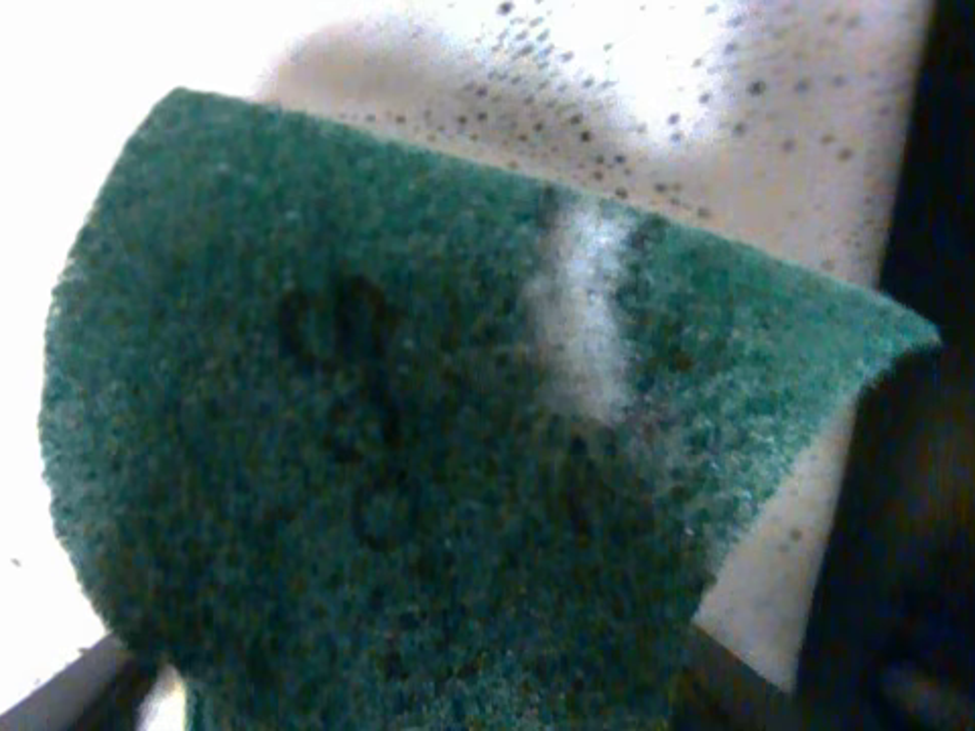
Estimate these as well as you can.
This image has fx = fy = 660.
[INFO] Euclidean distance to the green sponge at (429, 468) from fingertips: 3.8 cm
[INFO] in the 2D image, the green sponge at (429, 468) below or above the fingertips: above
